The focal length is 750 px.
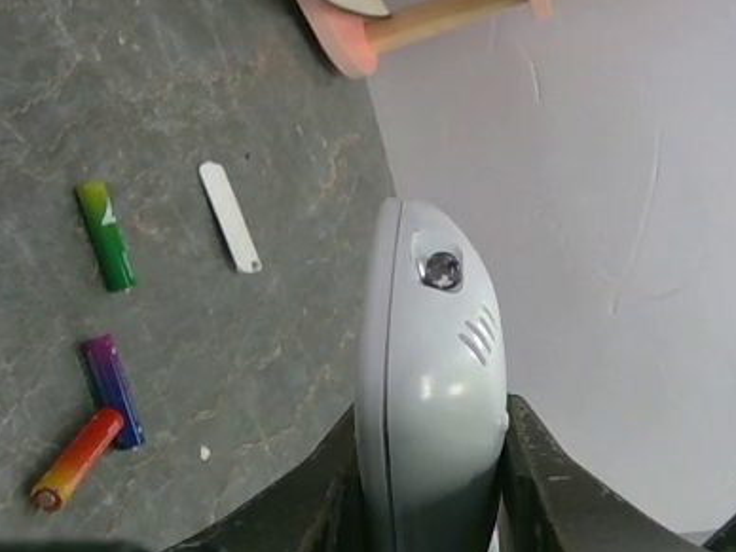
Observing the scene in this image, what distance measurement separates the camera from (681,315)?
74.7cm

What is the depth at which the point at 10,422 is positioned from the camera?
0.244m

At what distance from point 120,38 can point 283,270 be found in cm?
16.0

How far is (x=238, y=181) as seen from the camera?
0.441 metres

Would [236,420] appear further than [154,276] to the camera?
Yes

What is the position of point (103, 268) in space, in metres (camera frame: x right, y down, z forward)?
(-0.102, -0.002, 0.304)

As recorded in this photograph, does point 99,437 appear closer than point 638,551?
No

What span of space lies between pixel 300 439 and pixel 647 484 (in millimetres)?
509

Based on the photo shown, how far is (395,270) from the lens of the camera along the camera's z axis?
0.105 metres

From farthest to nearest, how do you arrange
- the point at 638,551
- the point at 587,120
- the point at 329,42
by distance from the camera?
the point at 587,120 > the point at 329,42 > the point at 638,551

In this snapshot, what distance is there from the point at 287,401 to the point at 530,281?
42.7cm

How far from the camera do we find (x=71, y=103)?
0.316m

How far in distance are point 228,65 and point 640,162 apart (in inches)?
17.90

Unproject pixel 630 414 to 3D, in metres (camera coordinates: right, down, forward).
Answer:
(0.285, 0.150, 0.773)

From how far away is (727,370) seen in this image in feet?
2.430

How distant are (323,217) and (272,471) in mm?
223

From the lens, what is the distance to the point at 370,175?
2.304 feet

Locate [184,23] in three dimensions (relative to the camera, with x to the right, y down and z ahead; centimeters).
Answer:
(-9.9, -13.8, 42.9)

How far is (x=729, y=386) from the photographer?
2.434 feet

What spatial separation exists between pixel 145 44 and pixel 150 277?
0.409ft

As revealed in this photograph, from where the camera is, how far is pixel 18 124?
28.5 centimetres

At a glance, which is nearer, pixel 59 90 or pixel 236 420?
pixel 59 90

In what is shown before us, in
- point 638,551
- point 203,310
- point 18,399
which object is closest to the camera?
point 638,551
